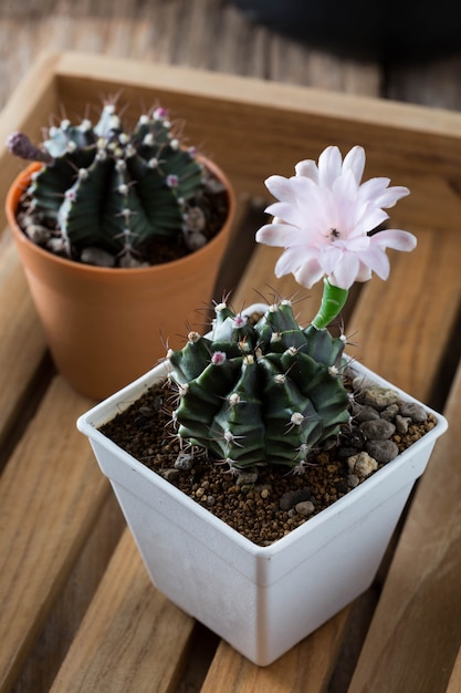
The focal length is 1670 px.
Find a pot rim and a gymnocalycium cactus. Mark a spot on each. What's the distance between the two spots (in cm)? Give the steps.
Pot rim: pixel (189, 503), depth ~ 45.5 cm
Gymnocalycium cactus: pixel (272, 352), depth ~ 45.5 cm
Offset across the image ~ 4.7 cm
Depth offset = 45.5 - 45.5 = 0.0 cm
Distance = sqrt(offset across the image**2 + depth offset**2) = sqrt(4.7**2 + 0.0**2) = 4.7 cm
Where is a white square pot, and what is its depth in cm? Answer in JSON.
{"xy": [247, 568], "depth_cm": 45.5}
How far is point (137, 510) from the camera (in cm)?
48.5
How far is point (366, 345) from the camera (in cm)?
60.7
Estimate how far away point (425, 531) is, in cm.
53.9
